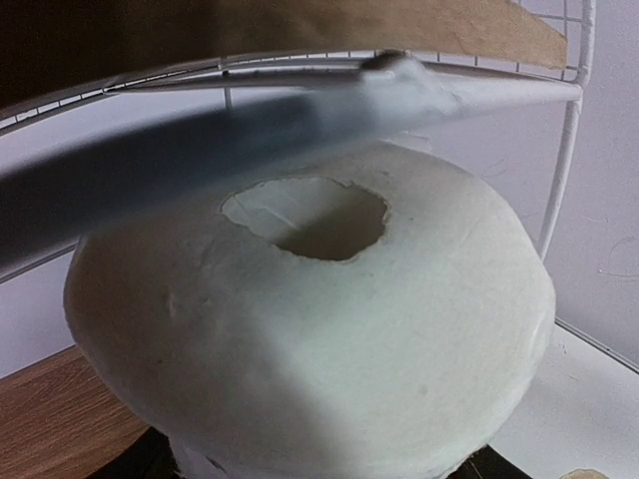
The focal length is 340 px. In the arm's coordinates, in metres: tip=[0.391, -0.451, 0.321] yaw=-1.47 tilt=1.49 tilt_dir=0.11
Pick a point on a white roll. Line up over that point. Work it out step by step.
White roll: pixel (335, 319)
Going straight down, the gripper lands at: (312, 477)
Error right in the picture ≈ 0.006 m
Error up in the picture ≈ -0.013 m (measured in the arm's xy plane; from this camera angle, the point appears above the landing spot)
Picture right, in the arm's axes = (cos(yaw), sin(yaw)) = (cos(-1.47), sin(-1.47)) = (0.101, -0.995)
Picture up, in the arm's axes = (-sin(yaw), cos(yaw)) = (0.995, 0.101)
Move = error right × picture right + error up × picture up = 0.006 × (0.101, -0.995) + (-0.013) × (0.995, 0.101) = (-0.012, -0.007) m
New position = tip + move = (0.391, -0.451) + (-0.012, -0.007) = (0.379, -0.458) m
Length of the move = √((-0.012)² + (-0.007)²) = 0.014 m
Lined up before moving (within 0.02 m)? 0.014 < 0.02, so yes
